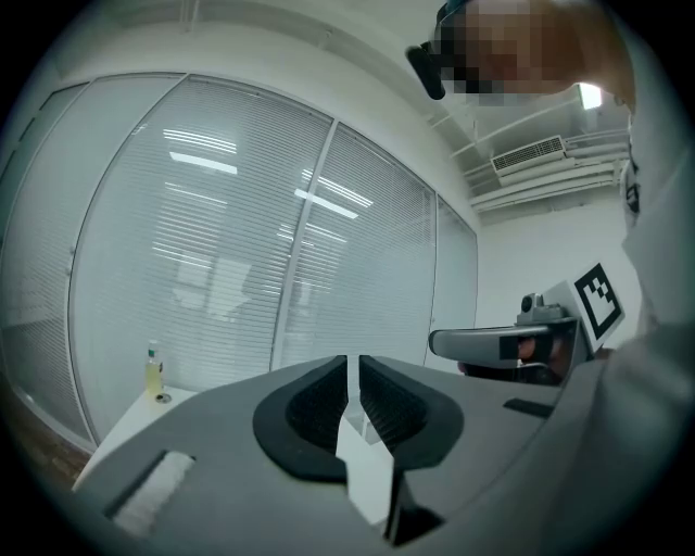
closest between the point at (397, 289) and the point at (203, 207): point at (203, 207)
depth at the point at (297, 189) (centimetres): 74
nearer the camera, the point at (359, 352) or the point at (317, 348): point at (317, 348)
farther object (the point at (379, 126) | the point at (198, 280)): point at (379, 126)
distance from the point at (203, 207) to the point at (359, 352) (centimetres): 103
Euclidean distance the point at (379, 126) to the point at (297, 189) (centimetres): 103
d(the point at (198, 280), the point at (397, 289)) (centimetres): 105
